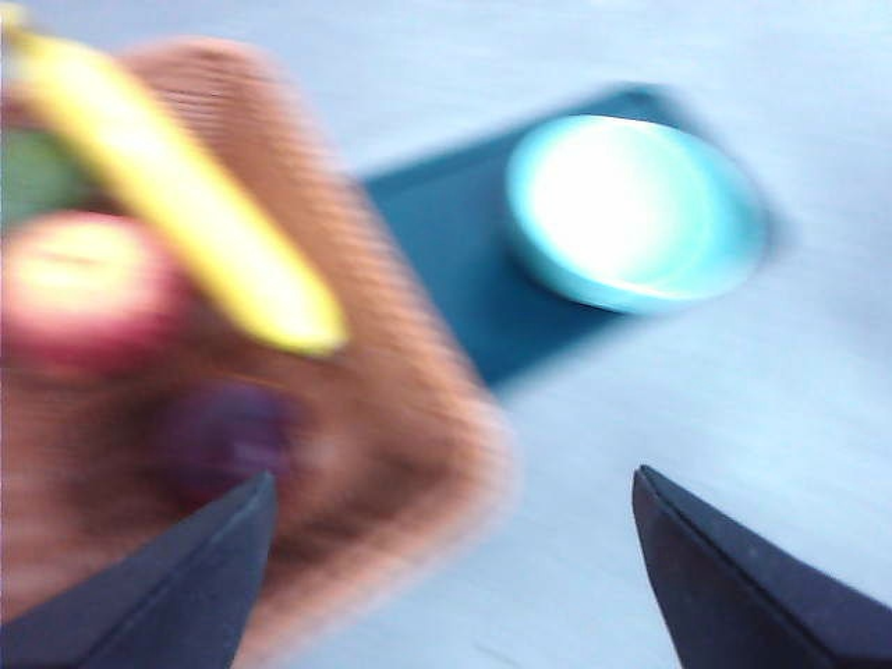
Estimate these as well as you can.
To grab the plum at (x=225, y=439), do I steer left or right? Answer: Left.
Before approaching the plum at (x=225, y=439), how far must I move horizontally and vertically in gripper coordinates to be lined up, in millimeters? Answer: Left 88 millimeters, down 49 millimeters.
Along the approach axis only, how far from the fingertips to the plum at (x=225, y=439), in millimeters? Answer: Approx. 104 millimeters.
